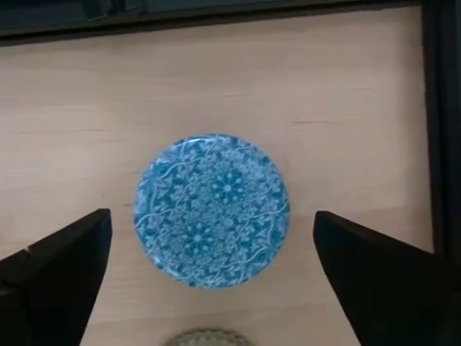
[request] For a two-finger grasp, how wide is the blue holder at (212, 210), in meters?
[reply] 0.060 m
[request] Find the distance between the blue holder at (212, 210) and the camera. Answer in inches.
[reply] 4.8 in
